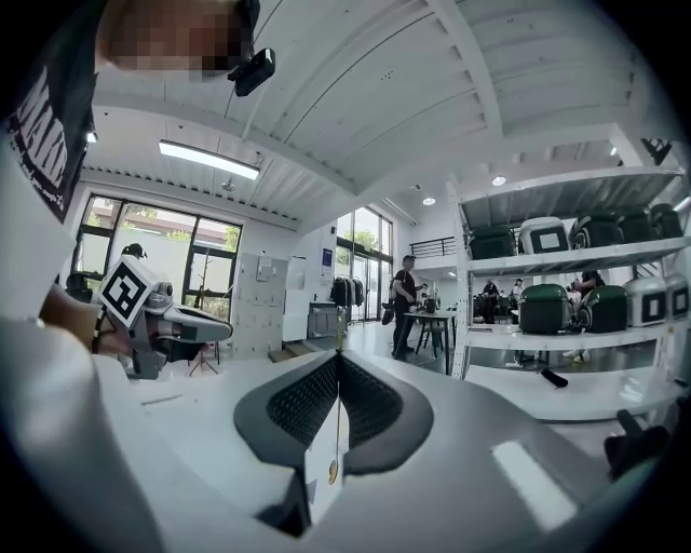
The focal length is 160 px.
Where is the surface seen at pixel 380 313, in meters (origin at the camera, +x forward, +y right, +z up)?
(5.723, 1.308, -1.454)

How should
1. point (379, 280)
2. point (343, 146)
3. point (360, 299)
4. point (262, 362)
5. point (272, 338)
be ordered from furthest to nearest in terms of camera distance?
1. point (379, 280)
2. point (360, 299)
3. point (272, 338)
4. point (262, 362)
5. point (343, 146)

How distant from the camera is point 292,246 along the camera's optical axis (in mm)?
3553

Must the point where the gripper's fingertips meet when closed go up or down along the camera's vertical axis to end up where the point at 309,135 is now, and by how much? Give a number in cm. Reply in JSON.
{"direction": "up", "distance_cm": 150.6}

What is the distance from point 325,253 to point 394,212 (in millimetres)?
3766

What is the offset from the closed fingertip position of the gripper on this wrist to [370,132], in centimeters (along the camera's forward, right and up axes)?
(123.2, 27.6, 148.4)

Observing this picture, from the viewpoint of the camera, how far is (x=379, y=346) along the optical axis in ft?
9.240

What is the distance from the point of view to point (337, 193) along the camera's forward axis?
251.7cm

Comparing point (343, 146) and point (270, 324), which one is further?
point (270, 324)

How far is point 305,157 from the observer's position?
1.654m

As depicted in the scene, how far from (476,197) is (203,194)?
3775 mm

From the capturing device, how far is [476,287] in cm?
496.2

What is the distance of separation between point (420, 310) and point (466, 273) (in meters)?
1.673

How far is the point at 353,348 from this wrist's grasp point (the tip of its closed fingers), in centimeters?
287.8

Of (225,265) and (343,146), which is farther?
(225,265)

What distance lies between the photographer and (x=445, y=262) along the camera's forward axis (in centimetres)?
576.3

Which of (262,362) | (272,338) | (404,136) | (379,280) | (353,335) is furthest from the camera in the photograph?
(379,280)

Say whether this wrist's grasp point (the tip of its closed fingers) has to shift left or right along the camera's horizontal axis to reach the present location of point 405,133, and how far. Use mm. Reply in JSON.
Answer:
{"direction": "right", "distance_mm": 626}

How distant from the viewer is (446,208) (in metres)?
5.520

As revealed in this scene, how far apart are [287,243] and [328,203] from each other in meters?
1.370

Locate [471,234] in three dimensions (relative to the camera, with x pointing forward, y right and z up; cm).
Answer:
(89.0, 82.4, 25.1)

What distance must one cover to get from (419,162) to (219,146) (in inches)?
92.92

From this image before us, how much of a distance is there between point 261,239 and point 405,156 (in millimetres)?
2945

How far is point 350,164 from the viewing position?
1.844 meters

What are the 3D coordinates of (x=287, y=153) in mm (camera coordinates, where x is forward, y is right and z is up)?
(1510, -623, 1318)

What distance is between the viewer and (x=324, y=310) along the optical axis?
11.159 feet

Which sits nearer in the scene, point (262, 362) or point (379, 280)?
point (262, 362)
